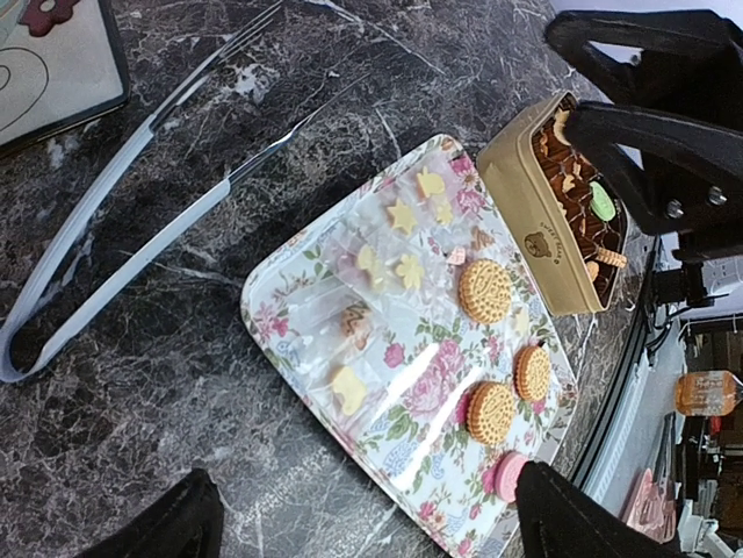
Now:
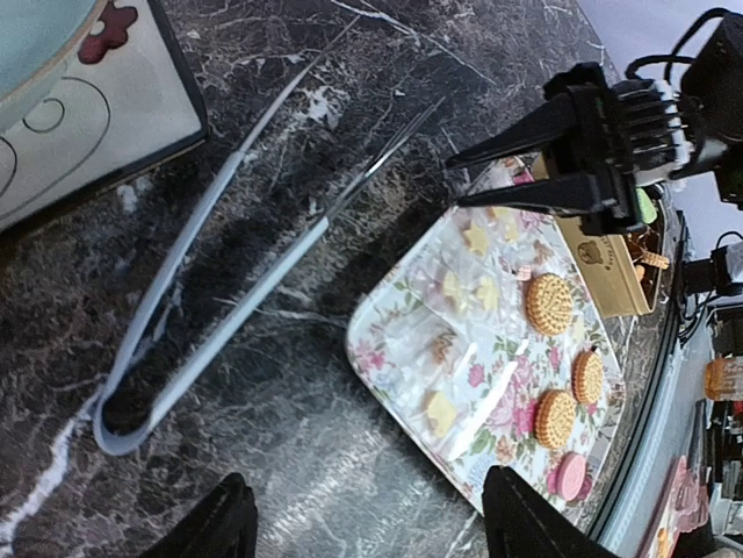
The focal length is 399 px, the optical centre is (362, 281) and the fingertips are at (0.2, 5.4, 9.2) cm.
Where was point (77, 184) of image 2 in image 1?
[11, 136]
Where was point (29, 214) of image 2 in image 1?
out of view
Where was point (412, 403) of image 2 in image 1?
[314, 375]
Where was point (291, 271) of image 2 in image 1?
[195, 230]
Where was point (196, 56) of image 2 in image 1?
[135, 33]
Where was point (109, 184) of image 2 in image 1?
[39, 139]
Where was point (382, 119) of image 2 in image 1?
[311, 96]
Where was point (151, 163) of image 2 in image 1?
[77, 121]
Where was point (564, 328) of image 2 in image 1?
[502, 317]
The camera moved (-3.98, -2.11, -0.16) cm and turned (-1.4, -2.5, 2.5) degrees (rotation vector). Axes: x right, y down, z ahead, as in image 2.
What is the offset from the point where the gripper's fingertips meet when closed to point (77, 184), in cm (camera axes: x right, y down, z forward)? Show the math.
Same point in image 1: (11, 136)
Lens distortion: too large to triangulate
Depth ~ 12.6 cm
Right of the camera ~ -11.2 cm
Down from the camera ~ -3.8 cm
From the fingertips = (right, down, depth) - fingertips = (-11.2, -3.8, 12.6) - (0.2, 5.4, 9.2) = (-11.4, -9.2, 3.4) cm
Would closing now pinch that exact spot? no
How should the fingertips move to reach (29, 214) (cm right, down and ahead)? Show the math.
Same point in image 1: out of view, so can't triangulate
Depth ~ 11.3 cm
Right of the camera ~ -12.6 cm
Down from the camera ~ -2.5 cm
From the fingertips = (right, down, depth) - fingertips = (-12.6, -2.5, 11.3) - (0.2, 5.4, 9.2) = (-12.8, -7.9, 2.1) cm
Would closing now pinch that exact spot? no
